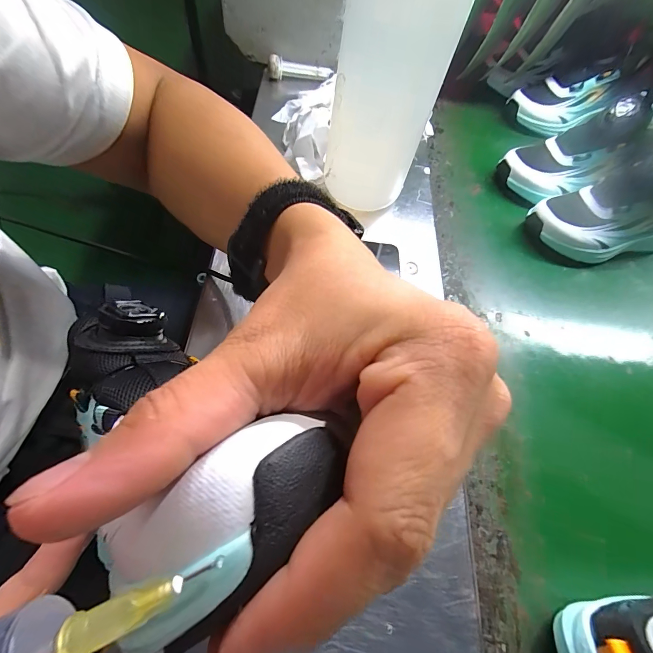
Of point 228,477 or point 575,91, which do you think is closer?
point 228,477

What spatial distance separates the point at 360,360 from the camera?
0.078m

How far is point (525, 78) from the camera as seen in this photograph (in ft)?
1.901

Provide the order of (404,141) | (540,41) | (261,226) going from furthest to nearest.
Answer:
(540,41)
(404,141)
(261,226)

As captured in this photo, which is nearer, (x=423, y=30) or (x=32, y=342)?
(x=423, y=30)

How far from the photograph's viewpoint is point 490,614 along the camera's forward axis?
0.838 feet

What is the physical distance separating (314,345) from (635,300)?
862 mm

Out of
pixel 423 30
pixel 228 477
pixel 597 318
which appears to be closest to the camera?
pixel 228 477

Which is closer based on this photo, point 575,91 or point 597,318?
point 575,91

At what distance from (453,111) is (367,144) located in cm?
25.7

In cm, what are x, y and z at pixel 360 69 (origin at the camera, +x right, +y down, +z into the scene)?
(3.1, -23.5, 31.9)

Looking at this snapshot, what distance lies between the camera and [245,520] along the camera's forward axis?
2.70 inches

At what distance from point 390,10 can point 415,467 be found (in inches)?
11.90

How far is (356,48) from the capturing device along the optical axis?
0.296 meters

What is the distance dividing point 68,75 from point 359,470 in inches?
9.66

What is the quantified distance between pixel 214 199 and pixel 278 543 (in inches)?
7.32

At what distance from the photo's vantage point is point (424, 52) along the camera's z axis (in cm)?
27.0

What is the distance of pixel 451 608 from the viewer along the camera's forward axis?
0.236m

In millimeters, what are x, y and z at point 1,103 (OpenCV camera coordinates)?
(-159, -110, 172)

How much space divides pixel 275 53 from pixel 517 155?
0.362 m

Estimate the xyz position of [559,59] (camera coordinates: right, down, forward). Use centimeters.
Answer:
(38.2, -43.9, 57.5)

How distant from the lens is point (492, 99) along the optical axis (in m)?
0.592

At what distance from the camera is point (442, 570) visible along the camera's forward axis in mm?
246
